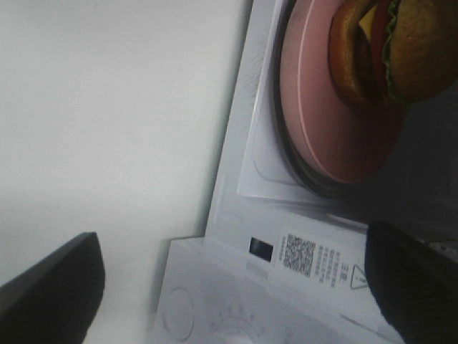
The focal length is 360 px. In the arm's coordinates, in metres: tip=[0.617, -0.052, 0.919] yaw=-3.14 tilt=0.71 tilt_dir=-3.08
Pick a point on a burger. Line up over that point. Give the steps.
Burger: pixel (393, 48)
Going straight down, the gripper lands at: (61, 144)
Gap right in the image ≈ 0.211 m
Gap up in the image ≈ 0.062 m
Image right, in the arm's axes = (cos(yaw), sin(yaw)) = (cos(-3.14), sin(-3.14)) = (-1.000, -0.002)
Image up, in the arm's axes = (-sin(yaw), cos(yaw)) = (0.002, -1.000)
Move = gap right × image right + gap up × image up = 0.211 × (-1.000, -0.002) + 0.062 × (0.002, -1.000) = (-0.211, -0.062) m
New position = tip + move = (0.617, -0.052) + (-0.211, -0.062) = (0.406, -0.114) m
Distance to move = √((-0.211)² + (-0.062)²) = 0.220 m
Lined up already (within 0.02 m)? 0.220 ≥ 0.02, so no
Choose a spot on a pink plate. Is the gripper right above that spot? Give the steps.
Pink plate: pixel (344, 140)
Going straight down, the gripper lands at: (61, 144)
Gap right in the image ≈ 0.233 m
Gap up in the image ≈ -0.022 m
Image right, in the arm's axes = (cos(yaw), sin(yaw)) = (cos(-3.14), sin(-3.14)) = (-1.000, -0.002)
Image up, in the arm's axes = (-sin(yaw), cos(yaw)) = (0.002, -1.000)
Move = gap right × image right + gap up × image up = 0.233 × (-1.000, -0.002) + (-0.022) × (0.002, -1.000) = (-0.233, 0.022) m
New position = tip + move = (0.617, -0.052) + (-0.233, 0.022) = (0.384, -0.030) m
Distance to move = √((-0.233)² + 0.022²) = 0.234 m
Lined up (within 0.02 m)? 0.234 ≥ 0.02, so no
